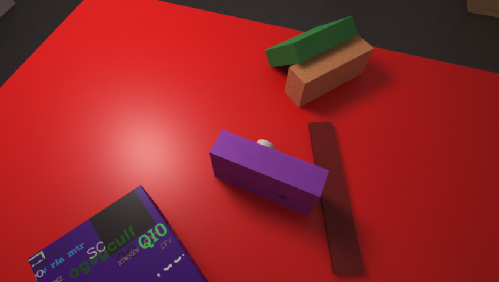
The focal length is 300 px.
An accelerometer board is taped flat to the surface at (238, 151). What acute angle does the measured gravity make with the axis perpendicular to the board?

0 deg

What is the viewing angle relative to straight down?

30 deg

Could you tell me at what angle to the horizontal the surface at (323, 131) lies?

0 deg

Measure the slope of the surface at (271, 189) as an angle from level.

90 deg

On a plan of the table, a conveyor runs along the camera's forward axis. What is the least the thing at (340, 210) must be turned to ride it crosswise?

88 deg

